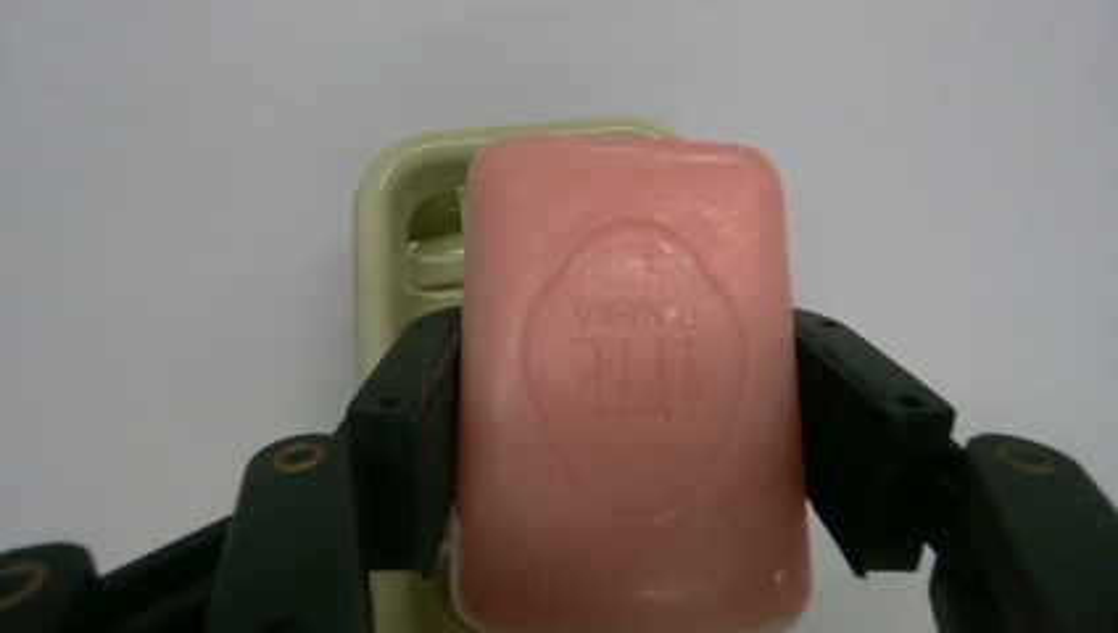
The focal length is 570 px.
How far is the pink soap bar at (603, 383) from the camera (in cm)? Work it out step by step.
Real size ≈ 4.9 cm
Edge pixels: (462, 383), (794, 383)
Size in pixels = 794 - 462 = 332 px
Depth = focal length * real size / size in pixels = 570 * 4.9 / 332 = 8.4 cm
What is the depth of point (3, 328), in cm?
15.2
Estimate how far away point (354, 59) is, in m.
0.183
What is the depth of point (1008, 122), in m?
0.189
